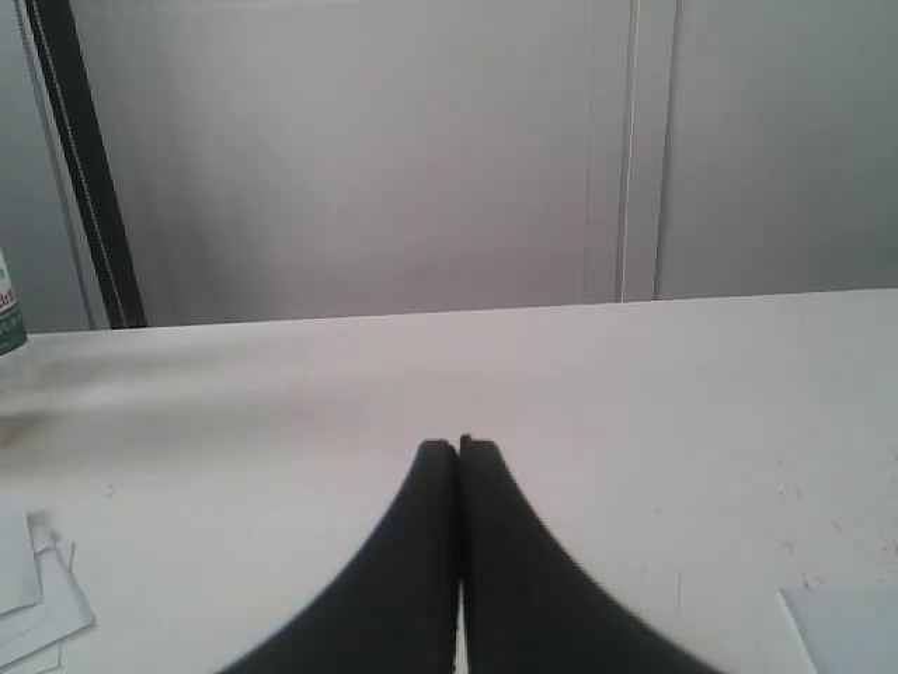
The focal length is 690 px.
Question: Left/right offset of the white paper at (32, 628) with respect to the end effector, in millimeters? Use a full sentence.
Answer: The lateral shift required before the jaws line up with the white paper at (32, 628) is 222 mm left.

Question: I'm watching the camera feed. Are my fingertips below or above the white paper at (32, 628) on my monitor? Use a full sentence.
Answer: The fingertips appear above the white paper at (32, 628) in the image.

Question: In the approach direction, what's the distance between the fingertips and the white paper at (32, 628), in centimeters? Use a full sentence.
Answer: The fingertips would come level with the white paper at (32, 628) after a forward move of 18.6 cm.

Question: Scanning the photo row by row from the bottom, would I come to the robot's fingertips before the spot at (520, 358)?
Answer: Yes.

